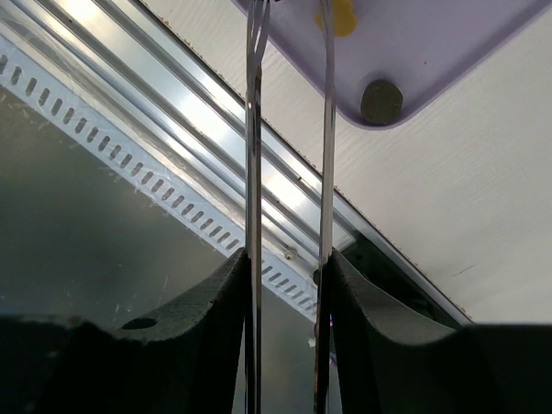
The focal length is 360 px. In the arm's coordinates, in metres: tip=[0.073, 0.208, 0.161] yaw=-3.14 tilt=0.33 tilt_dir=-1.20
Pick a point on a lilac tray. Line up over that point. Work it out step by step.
Lilac tray: pixel (418, 40)
Spot straight below the gripper: (315, 129)
Error right in the picture ≈ 0.064 m
Error up in the picture ≈ 0.065 m
Picture right, in the arm's axes = (cos(yaw), sin(yaw)) = (cos(-3.14), sin(-3.14)) = (-1.000, -0.002)
Picture up, in the arm's axes = (-sin(yaw), cos(yaw)) = (0.002, -1.000)
Move = error right × picture right + error up × picture up = 0.064 × (-1.000, -0.002) + 0.065 × (0.002, -1.000) = (-0.064, -0.065) m
Target = tip + move = (0.073, 0.208) + (-0.064, -0.065) = (0.009, 0.143) m
Distance to move = √((-0.064)² + (-0.065)²) = 0.091 m
Lined up already (within 0.02 m)? 0.091 ≥ 0.02, so no
